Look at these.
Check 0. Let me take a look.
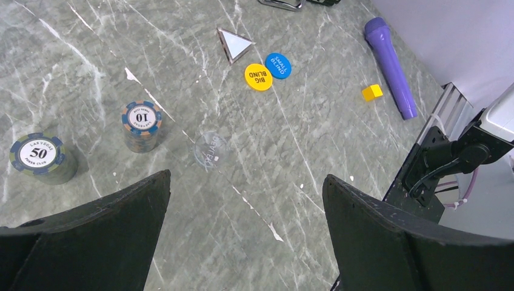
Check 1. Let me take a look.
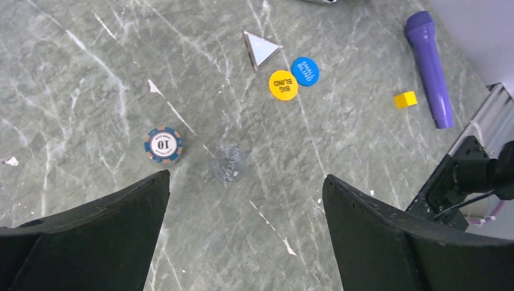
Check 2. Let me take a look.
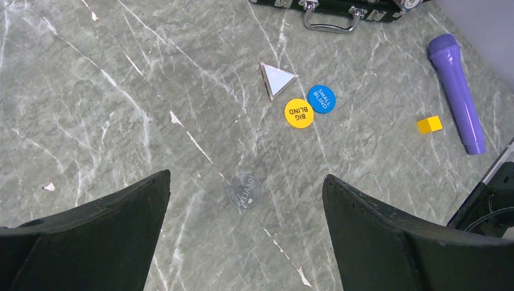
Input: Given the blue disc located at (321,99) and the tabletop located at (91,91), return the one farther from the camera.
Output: the blue disc
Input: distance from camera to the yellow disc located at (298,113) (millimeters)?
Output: about 425 mm
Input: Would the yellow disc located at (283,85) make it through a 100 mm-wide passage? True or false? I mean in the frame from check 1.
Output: true
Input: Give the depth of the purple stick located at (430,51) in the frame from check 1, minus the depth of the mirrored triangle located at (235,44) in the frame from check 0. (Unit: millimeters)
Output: 70 mm
